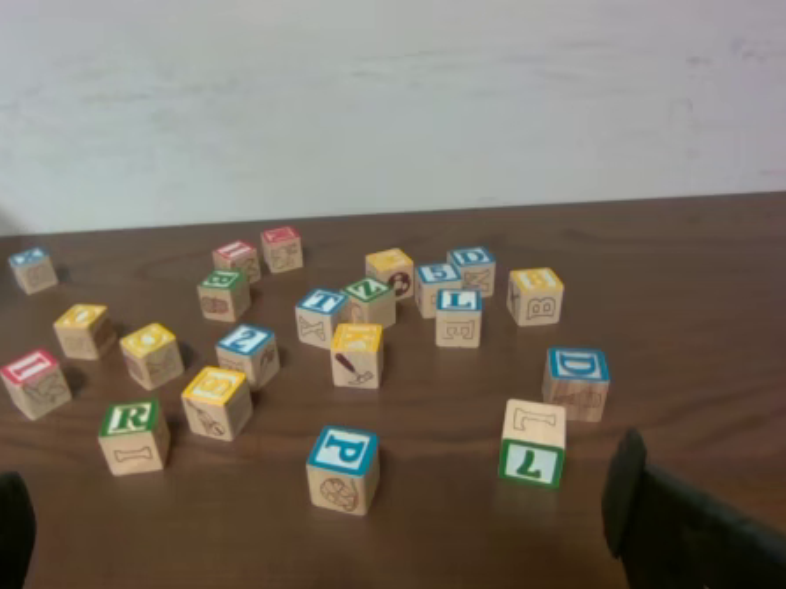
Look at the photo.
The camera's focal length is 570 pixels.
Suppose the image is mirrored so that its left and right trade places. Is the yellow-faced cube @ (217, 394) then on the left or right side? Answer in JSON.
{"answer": "right"}
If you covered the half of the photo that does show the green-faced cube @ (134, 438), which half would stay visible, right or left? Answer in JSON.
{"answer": "right"}
